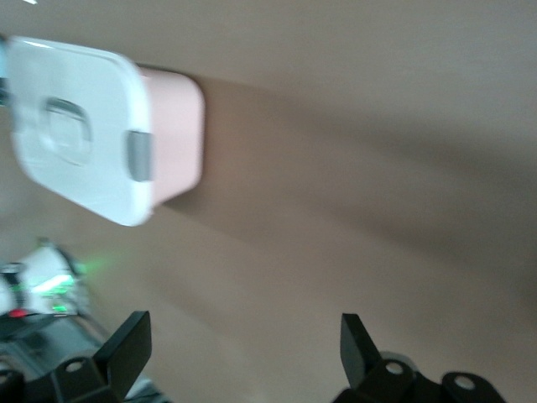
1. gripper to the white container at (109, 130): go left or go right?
For the white container at (109, 130), it's left.
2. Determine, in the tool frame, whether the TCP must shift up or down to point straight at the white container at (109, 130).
It's up in the gripper's frame.
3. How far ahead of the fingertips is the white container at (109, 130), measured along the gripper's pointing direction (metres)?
Approximately 0.263 metres.
